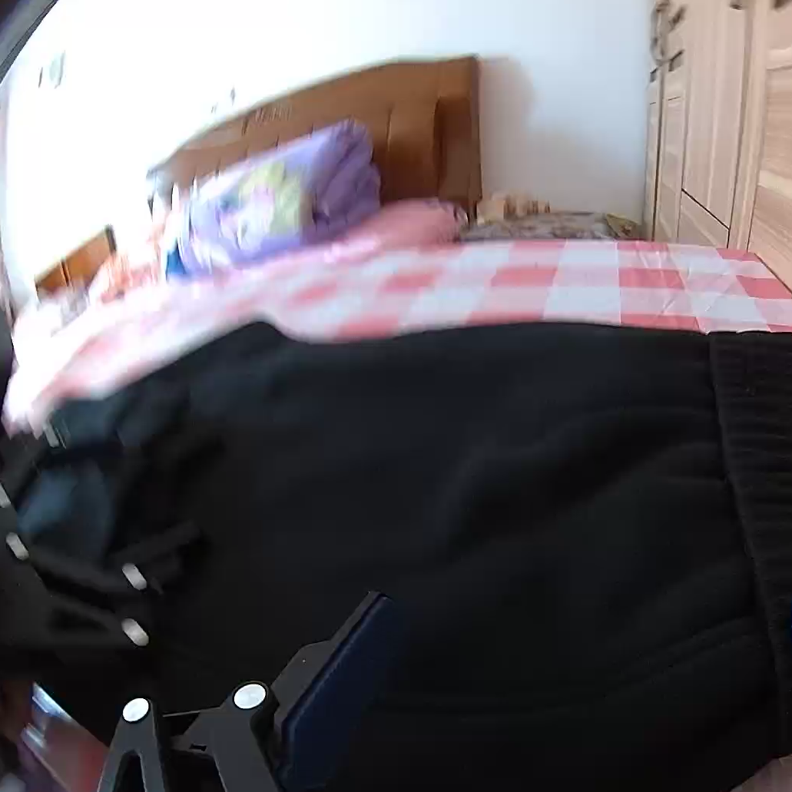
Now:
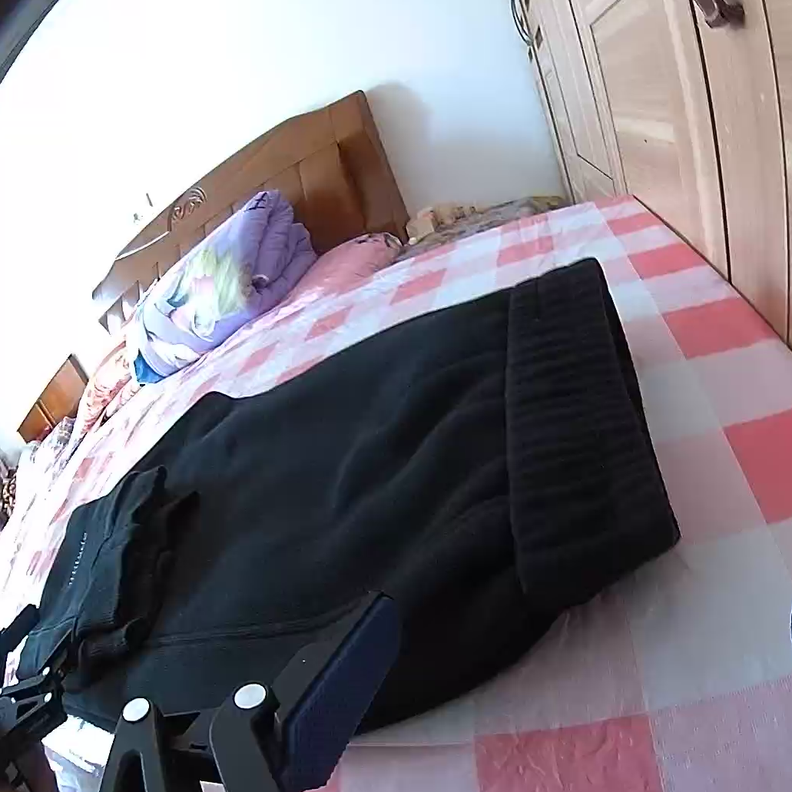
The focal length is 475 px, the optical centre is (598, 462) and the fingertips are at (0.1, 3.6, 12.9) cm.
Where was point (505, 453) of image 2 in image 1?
[748, 565]
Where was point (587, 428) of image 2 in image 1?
out of view
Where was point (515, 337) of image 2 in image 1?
[727, 404]
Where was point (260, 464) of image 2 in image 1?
[317, 432]
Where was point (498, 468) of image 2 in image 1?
[735, 583]
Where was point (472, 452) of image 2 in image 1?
[683, 546]
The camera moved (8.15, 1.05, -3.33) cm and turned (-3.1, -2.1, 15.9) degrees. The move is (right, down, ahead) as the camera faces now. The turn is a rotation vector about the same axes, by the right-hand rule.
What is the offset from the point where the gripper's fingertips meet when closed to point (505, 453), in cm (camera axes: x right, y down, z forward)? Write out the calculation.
Match in image 1: (748, 565)
Lens distortion: small
With the camera's turn undone = (748, 565) rotated by (3.1, 2.1, -15.9) degrees = (785, 492)
Shift in x = 785 - 505 = 280 px
Pixels from centre = 785 - 598 = 187 px
Depth = (focal length * move right - pixels from centre * move ahead) / shift = (475 * 8.15 - 187 * (-3.33)) / 280 = (3871.25 - (-622.71)) / 280 = 4493.96 / 280 = 16.0 cm
Right of the camera = (x - centre x) * depth / focal length = (505 - 598) * 16.0 / 475 = -3.1 cm
Down from the camera = (y - centre y) * depth / focal length = (453 - 462) * 16.0 / 475 = -0.3 cm
Offset = (right, down, depth) - fingertips = (-3.1, -0.3, 16.0) - (0.1, 3.6, 12.9) = (-3.2, -3.9, 3.1) cm
Would the fingertips close on that exact spot? no
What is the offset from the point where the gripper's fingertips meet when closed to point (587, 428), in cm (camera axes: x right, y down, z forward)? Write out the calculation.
Match in image 1: out of view, so can't triangulate
Depth by eye ≈ 16.0 cm
Right of the camera = (x - centre x) * depth / focal length = (587 - 598) * 16.0 / 475 = -0.4 cm
Down from the camera = (y - centre y) * depth / focal length = (428 - 462) * 16.0 / 475 = -1.1 cm
Offset = (right, down, depth) - fingertips = (-0.4, -1.1, 16.0) - (0.1, 3.6, 12.9) = (-0.5, -4.7, 3.1) cm
Would the fingertips close on that exact spot? no
